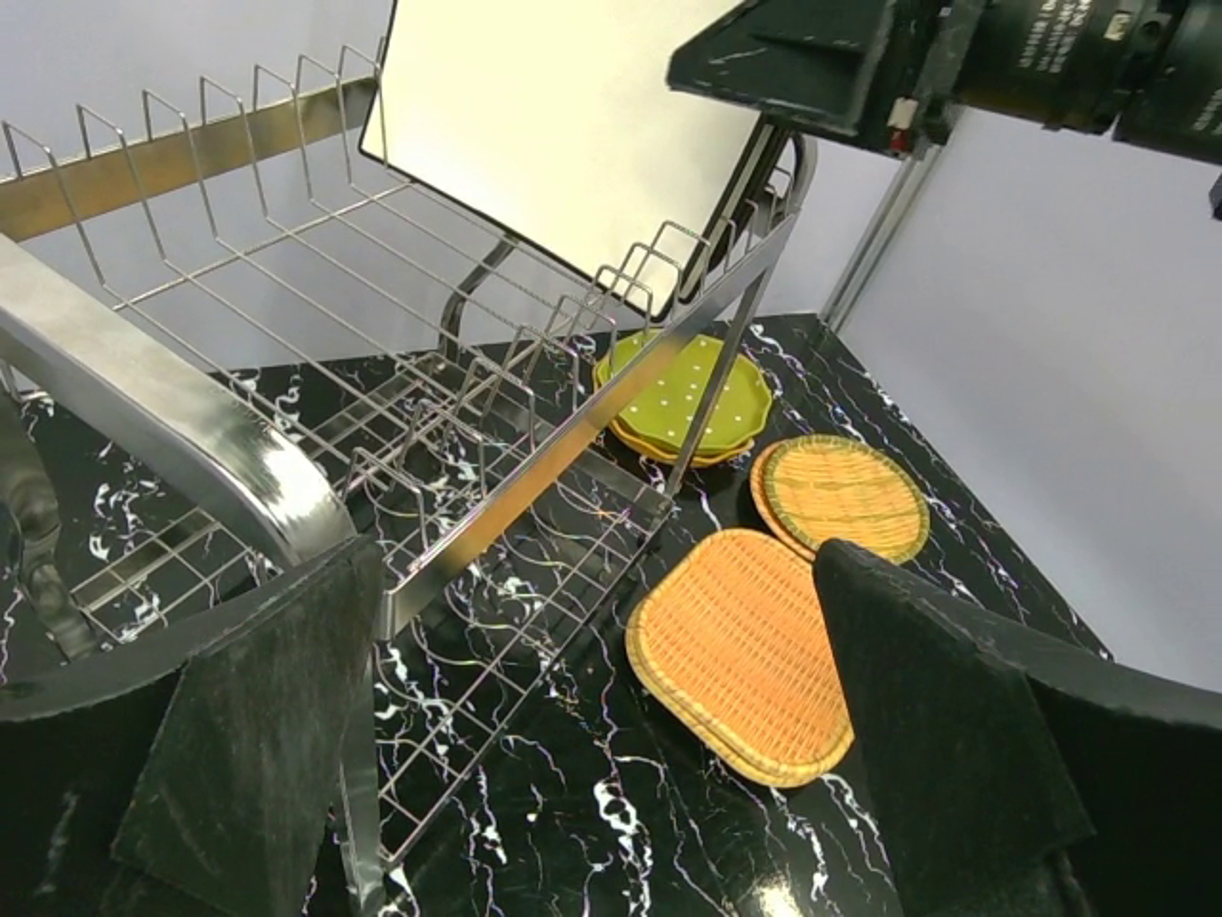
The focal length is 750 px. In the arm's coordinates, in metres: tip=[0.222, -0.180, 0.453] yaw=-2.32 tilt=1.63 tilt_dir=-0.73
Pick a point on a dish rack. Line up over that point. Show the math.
Dish rack: pixel (117, 323)
Spot straight below the gripper: below the image
Error right in the image: about -0.130 m
Error up in the image: about 0.074 m
Image right, in the arm's axes = (cos(yaw), sin(yaw)) = (cos(-2.32), sin(-2.32)) = (-0.681, -0.732)
Image up, in the arm's axes = (-sin(yaw), cos(yaw)) = (0.732, -0.681)
Move = error right * image right + error up * image up = -0.130 * (-0.681, -0.732) + 0.074 * (0.732, -0.681) = (0.143, 0.045) m
Goal = tip + move = (0.222, -0.180) + (0.143, 0.045) = (0.365, -0.135) m
Length of the move = sqrt(0.143^2 + 0.045^2) = 0.150 m
Lined up before the move (within 0.02 m)? 0.150 >= 0.02, so no
